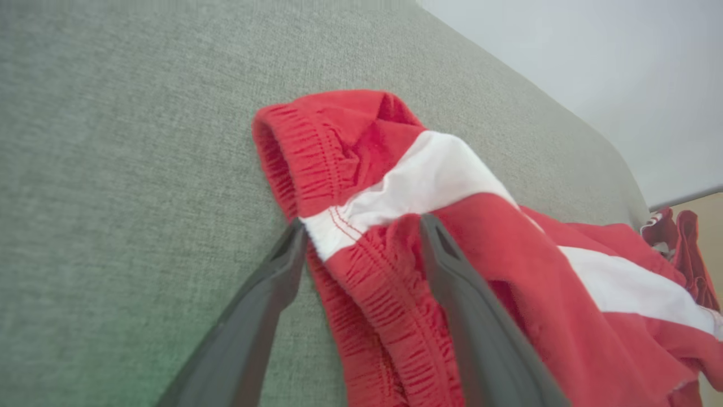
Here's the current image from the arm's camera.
Which is farther out, the point at (404, 273) or the point at (278, 301)?
Answer: point at (404, 273)
Depth estimate for the point at (481, 373), please. Use cm. Just the number.
Answer: 6.0
Which of the point at (606, 16) and the point at (319, 280) is at the greater distance from the camera?
Answer: point at (606, 16)
Where along the depth axis is the point at (441, 290), counting from the camera? Use cm. Just the number.
Answer: 8.2
